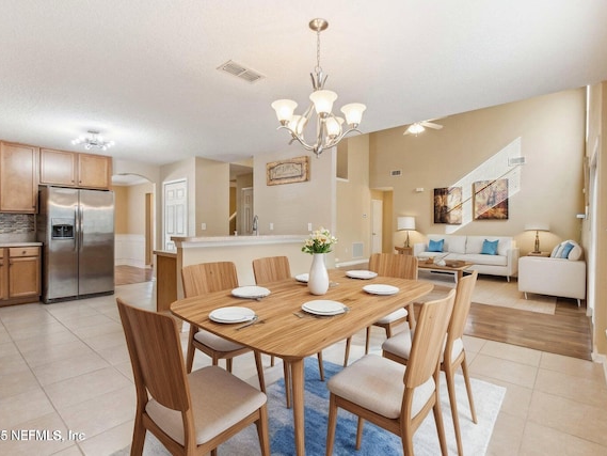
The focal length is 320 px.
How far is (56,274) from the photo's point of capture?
4.72 m

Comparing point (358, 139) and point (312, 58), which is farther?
point (358, 139)

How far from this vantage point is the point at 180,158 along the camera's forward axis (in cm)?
594

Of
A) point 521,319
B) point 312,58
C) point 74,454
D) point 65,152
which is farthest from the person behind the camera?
point 65,152

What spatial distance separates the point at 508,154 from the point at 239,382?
7.67 metres

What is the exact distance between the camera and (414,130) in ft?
22.0

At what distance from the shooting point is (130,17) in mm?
1853

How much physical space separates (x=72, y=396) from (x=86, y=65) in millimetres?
2356

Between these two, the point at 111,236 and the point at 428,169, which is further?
the point at 428,169

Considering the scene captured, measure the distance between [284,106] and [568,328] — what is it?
3798mm

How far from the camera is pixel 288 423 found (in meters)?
1.87

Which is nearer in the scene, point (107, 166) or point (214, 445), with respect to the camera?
point (214, 445)

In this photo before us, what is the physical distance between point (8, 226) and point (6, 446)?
14.8ft

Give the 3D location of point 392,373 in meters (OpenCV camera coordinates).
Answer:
(0.42, 0.68, 1.50)

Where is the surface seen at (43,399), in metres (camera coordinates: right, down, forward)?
(-1.72, 1.13, 2.15)

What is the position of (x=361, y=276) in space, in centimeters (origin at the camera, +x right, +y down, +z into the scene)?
(45, 37, 247)

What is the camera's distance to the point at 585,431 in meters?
1.76

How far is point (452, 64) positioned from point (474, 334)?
2575 mm

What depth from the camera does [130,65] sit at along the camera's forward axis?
2.43 metres

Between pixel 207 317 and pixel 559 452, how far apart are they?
6.26ft

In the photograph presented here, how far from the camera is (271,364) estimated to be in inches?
104

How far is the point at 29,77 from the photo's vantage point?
2619 mm

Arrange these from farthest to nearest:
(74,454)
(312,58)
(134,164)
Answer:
(134,164), (312,58), (74,454)
